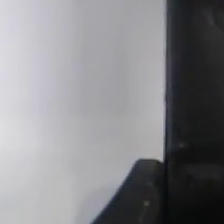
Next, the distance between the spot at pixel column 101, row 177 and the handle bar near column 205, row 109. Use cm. It comes to 5.9 cm.
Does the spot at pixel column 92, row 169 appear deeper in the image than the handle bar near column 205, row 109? yes
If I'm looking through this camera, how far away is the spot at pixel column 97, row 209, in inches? Depth: 6.0 in.
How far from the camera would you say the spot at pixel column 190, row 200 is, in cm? I'd say 10.3 cm.
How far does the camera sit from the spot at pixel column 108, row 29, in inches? Estimated at 5.4 in.
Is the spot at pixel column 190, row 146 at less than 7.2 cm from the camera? no
